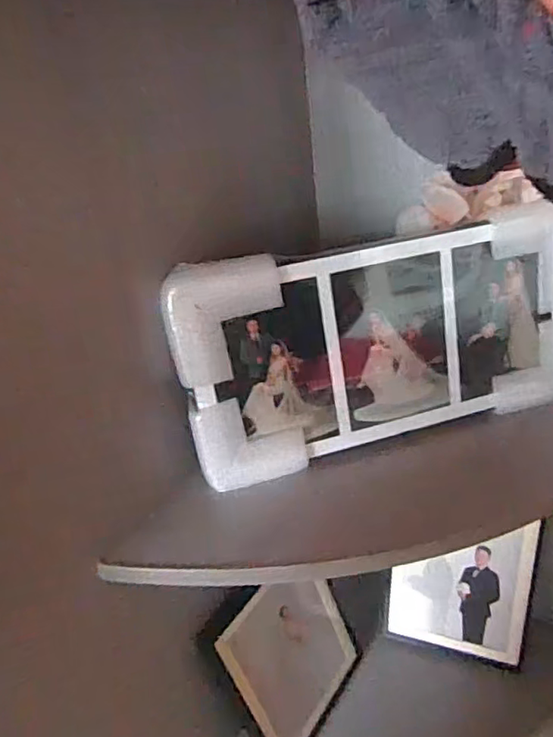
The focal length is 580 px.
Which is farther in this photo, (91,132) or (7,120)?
(91,132)

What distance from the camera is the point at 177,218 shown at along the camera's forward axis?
1.758 ft

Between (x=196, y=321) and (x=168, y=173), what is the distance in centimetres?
13.1

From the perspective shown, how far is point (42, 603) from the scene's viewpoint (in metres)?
0.51

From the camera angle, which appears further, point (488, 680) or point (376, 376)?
point (488, 680)

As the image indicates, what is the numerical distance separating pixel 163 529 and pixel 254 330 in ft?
0.72

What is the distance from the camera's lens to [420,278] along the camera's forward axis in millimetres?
544

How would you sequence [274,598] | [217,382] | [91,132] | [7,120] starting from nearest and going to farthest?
[7,120], [91,132], [217,382], [274,598]

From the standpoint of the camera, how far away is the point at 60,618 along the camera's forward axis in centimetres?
52.7

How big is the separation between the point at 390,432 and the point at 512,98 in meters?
0.41

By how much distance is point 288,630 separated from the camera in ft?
2.41

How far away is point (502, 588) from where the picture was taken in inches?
30.47

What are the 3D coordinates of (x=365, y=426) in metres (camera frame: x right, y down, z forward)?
(0.089, 0.058, 0.569)

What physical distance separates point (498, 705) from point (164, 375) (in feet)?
2.23

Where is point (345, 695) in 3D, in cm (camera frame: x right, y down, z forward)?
(9.8, 46.1, 79.6)

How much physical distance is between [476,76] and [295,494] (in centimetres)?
46.6

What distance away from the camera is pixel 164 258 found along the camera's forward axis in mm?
538

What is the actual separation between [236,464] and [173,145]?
28.7 centimetres

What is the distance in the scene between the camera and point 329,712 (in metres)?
0.78

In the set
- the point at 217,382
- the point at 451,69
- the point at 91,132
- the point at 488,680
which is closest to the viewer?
the point at 451,69

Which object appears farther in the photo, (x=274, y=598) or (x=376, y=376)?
(x=274, y=598)

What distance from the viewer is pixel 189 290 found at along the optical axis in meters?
0.50

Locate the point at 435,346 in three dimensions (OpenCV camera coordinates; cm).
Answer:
(15.8, -2.1, 56.7)
